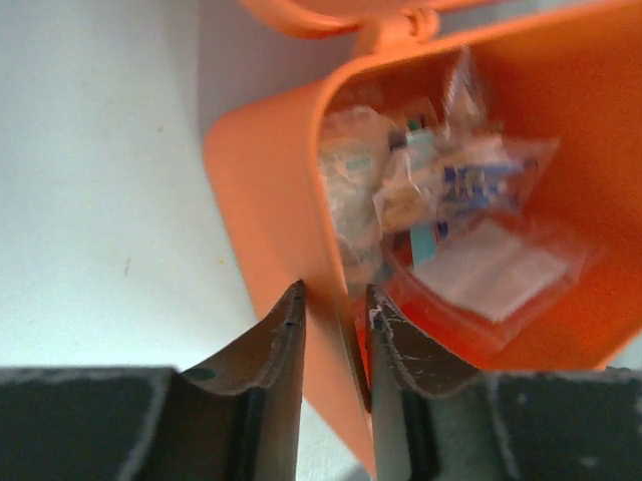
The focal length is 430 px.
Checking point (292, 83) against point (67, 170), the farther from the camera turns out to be point (292, 83).
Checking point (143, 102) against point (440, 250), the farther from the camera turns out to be point (440, 250).
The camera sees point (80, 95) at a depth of 187 millimeters.
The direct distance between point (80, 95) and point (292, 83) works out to 100 millimeters.
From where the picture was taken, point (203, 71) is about 209 millimeters away.
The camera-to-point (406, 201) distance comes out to 202 millimeters.
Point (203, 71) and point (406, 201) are 116 millimeters apart.
